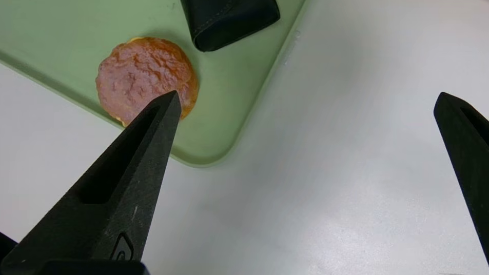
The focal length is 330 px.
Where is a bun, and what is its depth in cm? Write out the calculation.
Pixel: (141, 74)
Endpoints: (96, 87), (196, 73)
Apparent size = sqrt((196 - 96)^2 + (87 - 73)^2) = 101 px
Actual size: about 7.3 cm
Distance from the camera = focal length * actual size / apparent size = 330 * 7.3 / 101 = 23.9 cm
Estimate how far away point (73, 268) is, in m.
0.06
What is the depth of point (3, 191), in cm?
30.5
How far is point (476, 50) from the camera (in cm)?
26.4
